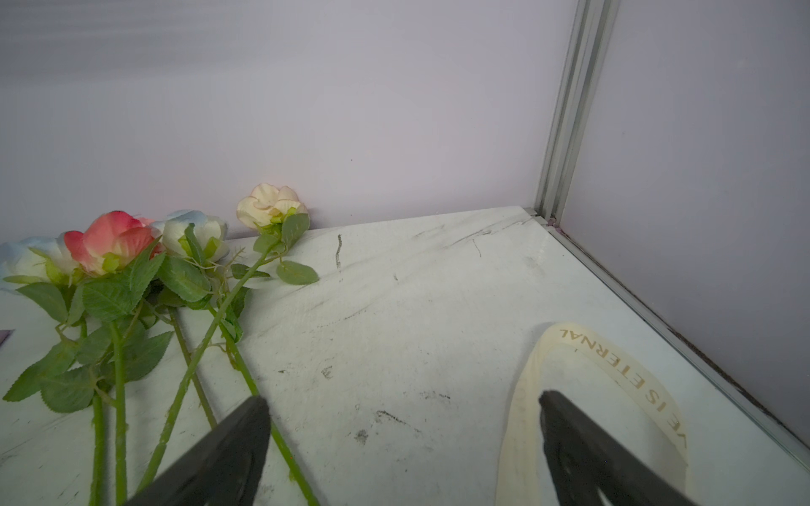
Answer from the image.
The distance from the camera to the cream printed ribbon comes out to 164 mm.
The distance from the camera to the bouquet comes out to 264 mm.
Aligning the TCP with the bouquet requires a shift to the left.
In the left-right direction, the cream printed ribbon is displaced from the claw by 70 mm right.
Measured in the wrist cam image, the cream printed ribbon's vertical distance from the end effector's aim line is 103 mm down.
